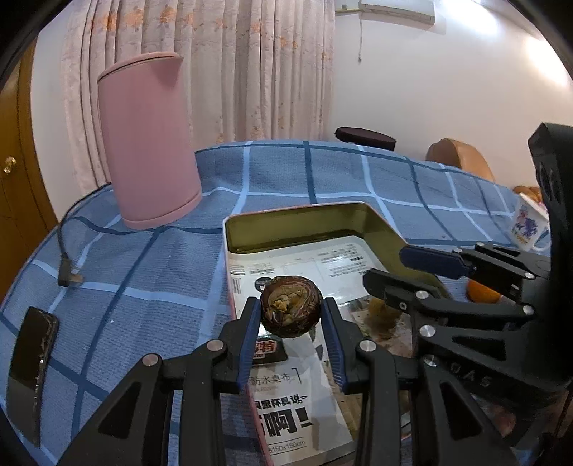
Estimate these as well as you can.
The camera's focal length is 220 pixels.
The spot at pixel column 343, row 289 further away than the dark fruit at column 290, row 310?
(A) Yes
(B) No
(A)
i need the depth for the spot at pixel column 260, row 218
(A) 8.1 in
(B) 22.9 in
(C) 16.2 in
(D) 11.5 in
(A)
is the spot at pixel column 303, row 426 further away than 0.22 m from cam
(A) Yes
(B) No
(B)
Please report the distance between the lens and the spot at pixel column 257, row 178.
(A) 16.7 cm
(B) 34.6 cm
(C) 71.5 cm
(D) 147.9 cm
(B)
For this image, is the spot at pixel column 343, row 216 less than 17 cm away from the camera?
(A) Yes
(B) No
(B)
